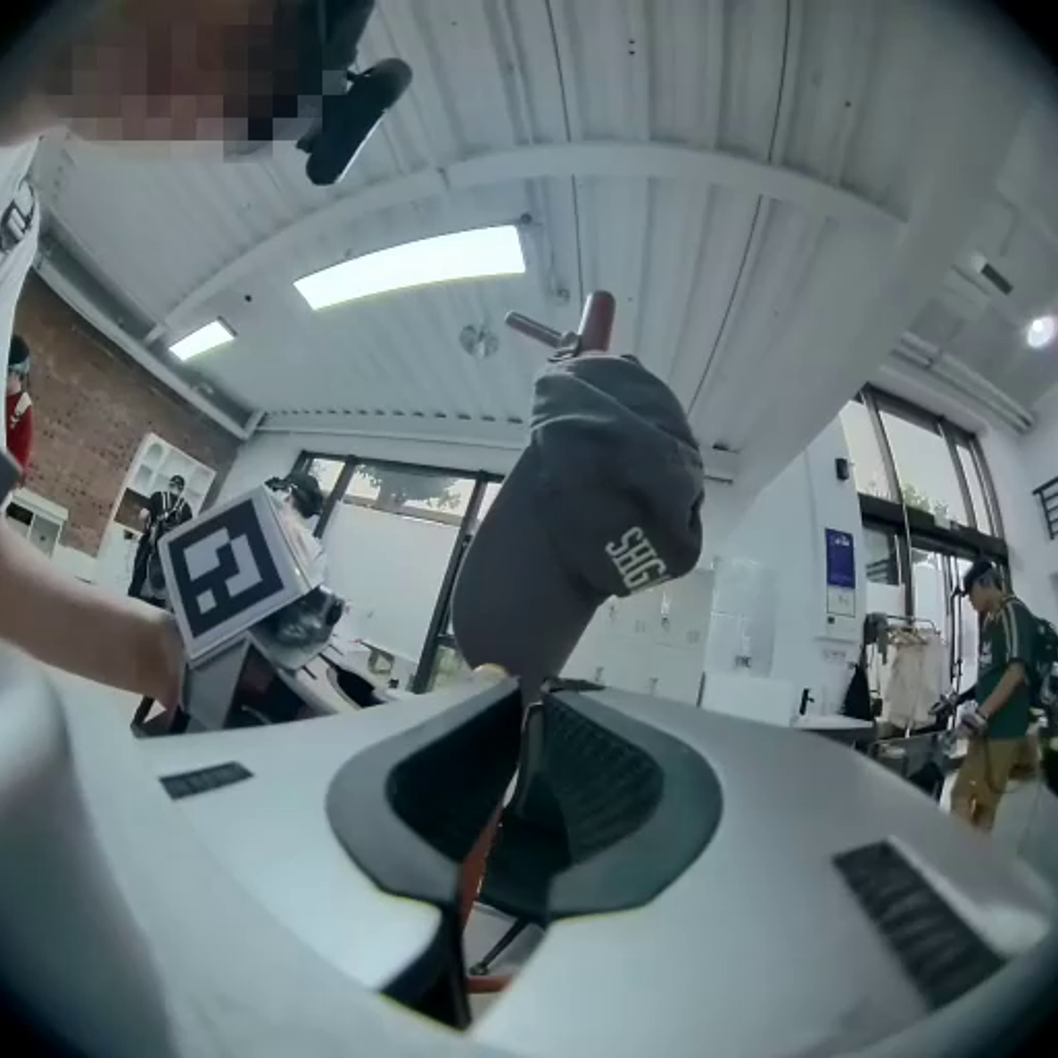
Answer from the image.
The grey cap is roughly 4.8 inches across.
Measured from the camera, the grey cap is 6.8 inches away.
